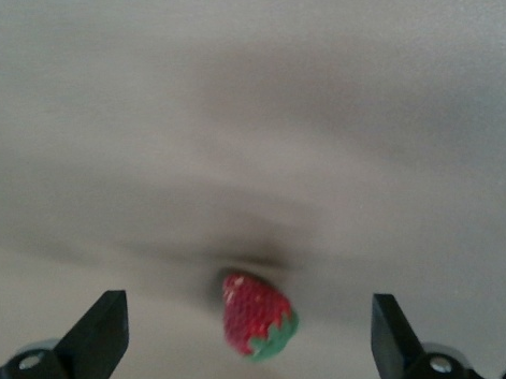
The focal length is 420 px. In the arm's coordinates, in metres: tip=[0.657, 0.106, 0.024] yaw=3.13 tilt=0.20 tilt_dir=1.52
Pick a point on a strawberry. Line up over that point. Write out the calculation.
Strawberry: pixel (260, 319)
Where the gripper would land: (255, 281)
Gap right in the image ~ 0.003 m
Gap up in the image ~ -0.009 m
Image right, in the arm's axes = (cos(yaw), sin(yaw)) = (cos(3.13), sin(3.13)) = (-1.000, 0.012)
Image up, in the arm's axes = (-sin(yaw), cos(yaw)) = (-0.012, -1.000)
Move = gap right * image right + gap up * image up = 0.003 * (-1.000, 0.012) + (-0.009) * (-0.012, -1.000) = (-0.003, 0.009) m
New position = tip + move = (0.657, 0.106) + (-0.003, 0.009) = (0.654, 0.115) m
Length of the move = sqrt((-0.003)**2 + 0.009**2) = 0.009 m
Lined up already (within 0.02 m)? 0.009 < 0.02, so yes
